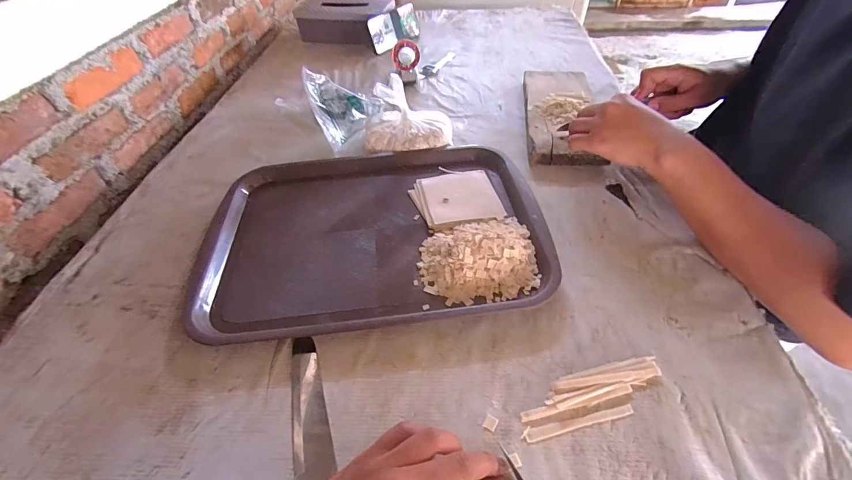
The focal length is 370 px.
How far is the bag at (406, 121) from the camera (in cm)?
60.0
